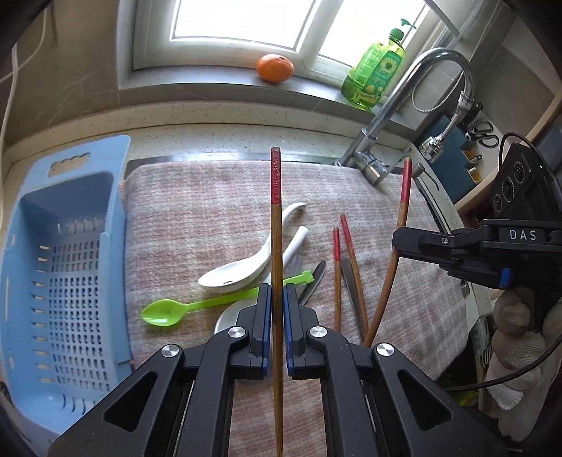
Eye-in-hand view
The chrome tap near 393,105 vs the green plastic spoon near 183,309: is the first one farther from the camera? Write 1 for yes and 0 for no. 1
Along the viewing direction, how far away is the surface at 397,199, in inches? I'd estimate 14.0 in.
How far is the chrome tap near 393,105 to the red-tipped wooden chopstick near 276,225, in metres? That's roughly 0.305 m.
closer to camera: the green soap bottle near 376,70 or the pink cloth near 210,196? the pink cloth
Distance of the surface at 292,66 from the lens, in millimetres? Somewhere near 339 mm.
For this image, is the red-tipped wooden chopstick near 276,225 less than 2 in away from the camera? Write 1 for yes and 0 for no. 0
